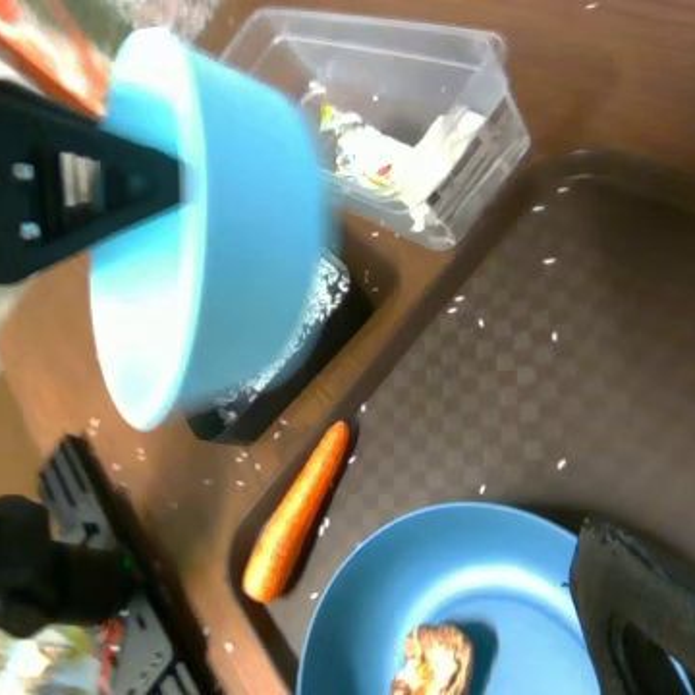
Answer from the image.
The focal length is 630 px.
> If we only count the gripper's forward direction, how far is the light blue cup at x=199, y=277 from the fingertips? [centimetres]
7.0 centimetres
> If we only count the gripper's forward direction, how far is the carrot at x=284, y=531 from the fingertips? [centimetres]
27.6 centimetres
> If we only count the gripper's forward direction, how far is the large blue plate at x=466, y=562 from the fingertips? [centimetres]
20.6 centimetres
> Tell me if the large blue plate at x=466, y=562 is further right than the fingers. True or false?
true
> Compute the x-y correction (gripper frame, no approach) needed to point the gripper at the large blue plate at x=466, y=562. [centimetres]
right: 11.5 centimetres and down: 19.4 centimetres
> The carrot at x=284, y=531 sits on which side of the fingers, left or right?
right
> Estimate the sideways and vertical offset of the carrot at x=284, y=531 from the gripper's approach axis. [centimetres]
right: 1.2 centimetres and down: 23.3 centimetres
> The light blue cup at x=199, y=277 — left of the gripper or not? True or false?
true
